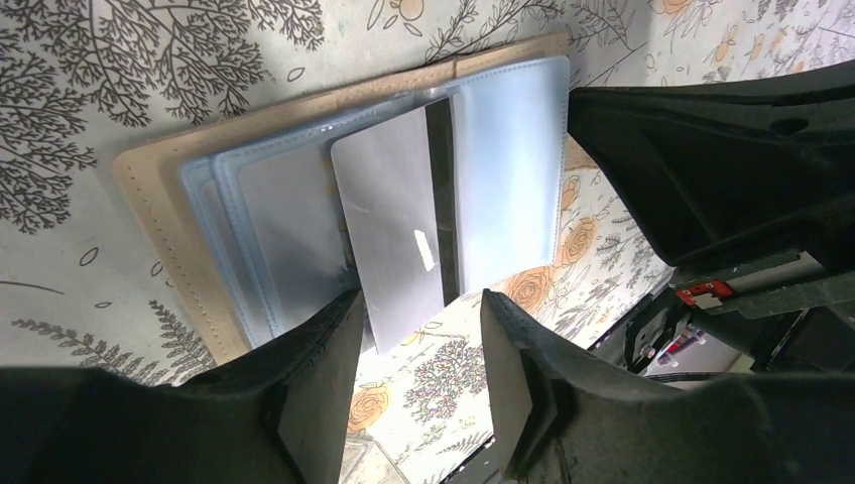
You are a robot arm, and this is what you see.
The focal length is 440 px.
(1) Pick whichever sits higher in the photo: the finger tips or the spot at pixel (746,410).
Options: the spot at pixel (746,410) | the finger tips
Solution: the finger tips
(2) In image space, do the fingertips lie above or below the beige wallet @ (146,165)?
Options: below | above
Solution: below
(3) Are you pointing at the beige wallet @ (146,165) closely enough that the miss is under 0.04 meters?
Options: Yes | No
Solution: No
